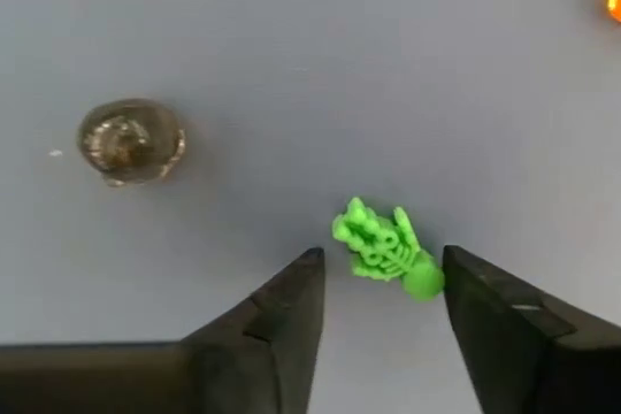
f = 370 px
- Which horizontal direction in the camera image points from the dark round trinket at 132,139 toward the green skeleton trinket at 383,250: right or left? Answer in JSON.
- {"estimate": "right"}
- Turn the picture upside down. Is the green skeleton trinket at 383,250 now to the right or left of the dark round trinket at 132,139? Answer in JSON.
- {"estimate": "left"}
